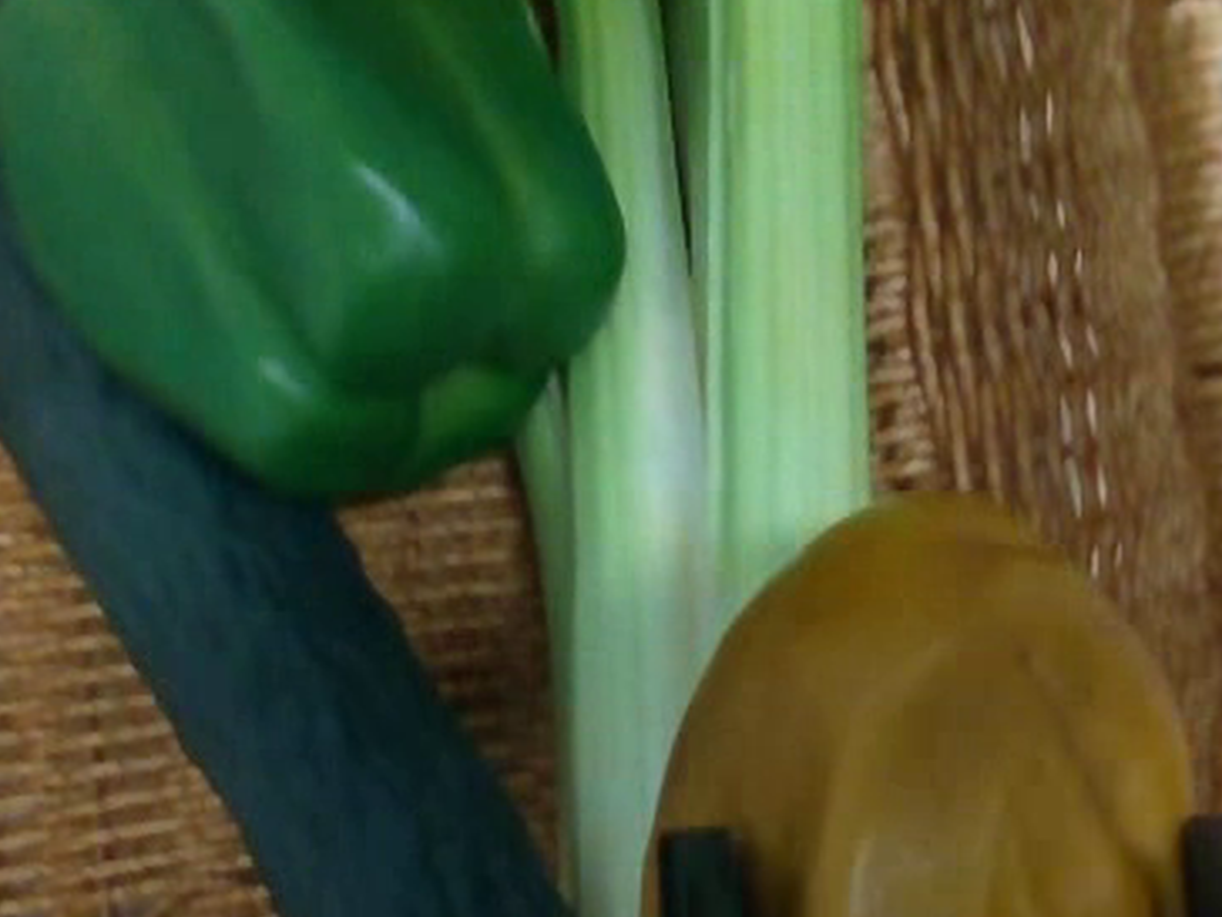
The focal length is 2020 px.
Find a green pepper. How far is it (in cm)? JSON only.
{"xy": [310, 193], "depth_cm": 25.4}
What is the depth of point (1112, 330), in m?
0.272
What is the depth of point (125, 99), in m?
0.264
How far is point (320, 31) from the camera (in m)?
0.254
